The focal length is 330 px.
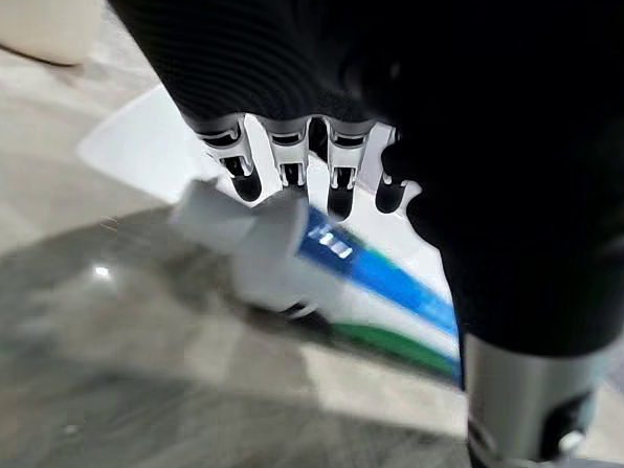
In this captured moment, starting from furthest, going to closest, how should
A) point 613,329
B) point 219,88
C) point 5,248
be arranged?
point 5,248 > point 219,88 > point 613,329

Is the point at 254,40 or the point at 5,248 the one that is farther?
the point at 5,248

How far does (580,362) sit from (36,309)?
0.14 m

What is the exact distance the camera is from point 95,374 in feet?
0.33

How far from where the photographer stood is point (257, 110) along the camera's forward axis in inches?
3.47

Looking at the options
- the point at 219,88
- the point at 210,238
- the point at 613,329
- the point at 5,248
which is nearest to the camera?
the point at 613,329

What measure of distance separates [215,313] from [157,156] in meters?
0.10

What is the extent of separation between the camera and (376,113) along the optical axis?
0.214 ft

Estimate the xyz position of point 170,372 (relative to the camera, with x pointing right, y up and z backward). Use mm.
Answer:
(-49, -48, -113)

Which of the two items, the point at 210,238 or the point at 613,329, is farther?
the point at 210,238

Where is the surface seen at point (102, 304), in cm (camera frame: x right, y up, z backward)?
(-7.1, -2.4, -11.3)

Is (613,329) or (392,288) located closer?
(613,329)

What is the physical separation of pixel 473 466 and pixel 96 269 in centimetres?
14.3

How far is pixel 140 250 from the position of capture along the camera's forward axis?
14.0 centimetres

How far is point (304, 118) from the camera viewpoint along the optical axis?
110mm

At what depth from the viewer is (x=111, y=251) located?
0.13 metres

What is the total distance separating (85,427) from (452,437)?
0.17 meters

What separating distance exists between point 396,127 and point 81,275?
118 mm

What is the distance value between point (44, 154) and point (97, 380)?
3.94 inches

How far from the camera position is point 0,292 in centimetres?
10.2

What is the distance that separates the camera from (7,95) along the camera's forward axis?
0.518 ft

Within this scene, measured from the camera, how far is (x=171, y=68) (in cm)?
7.9

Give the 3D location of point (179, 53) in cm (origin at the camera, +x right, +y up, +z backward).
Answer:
(-2.7, 3.7, -7.3)
